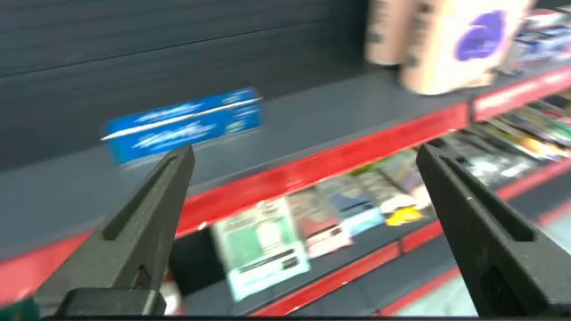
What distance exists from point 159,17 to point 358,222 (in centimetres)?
62.6

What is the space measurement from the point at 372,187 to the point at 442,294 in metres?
0.670

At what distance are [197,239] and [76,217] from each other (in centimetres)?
45.4

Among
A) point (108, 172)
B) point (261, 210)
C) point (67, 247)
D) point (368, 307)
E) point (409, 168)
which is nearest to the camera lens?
point (67, 247)

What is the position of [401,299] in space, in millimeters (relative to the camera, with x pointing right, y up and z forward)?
(421, -477, 1061)

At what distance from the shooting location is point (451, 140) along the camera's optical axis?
2.915ft

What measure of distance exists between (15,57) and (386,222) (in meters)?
0.837

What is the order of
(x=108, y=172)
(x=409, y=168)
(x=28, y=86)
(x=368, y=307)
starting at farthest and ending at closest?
(x=368, y=307) > (x=409, y=168) > (x=28, y=86) > (x=108, y=172)

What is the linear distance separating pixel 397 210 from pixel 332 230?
20.3cm

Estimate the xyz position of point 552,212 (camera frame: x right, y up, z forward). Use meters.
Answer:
(1.164, -0.197, 1.278)

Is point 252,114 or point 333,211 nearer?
point 252,114

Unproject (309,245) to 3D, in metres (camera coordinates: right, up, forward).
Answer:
(0.058, -0.192, 0.718)

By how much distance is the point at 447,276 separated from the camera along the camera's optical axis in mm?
1121

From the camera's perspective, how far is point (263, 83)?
526mm

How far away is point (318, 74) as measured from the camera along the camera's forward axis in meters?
0.537

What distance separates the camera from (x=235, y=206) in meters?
0.368

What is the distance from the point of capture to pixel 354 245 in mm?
755

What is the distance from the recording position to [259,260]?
66.3cm

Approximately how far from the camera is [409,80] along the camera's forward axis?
1.570ft

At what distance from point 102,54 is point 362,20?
20.40 inches

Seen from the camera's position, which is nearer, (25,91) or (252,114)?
(252,114)

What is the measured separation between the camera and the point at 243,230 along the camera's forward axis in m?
0.670
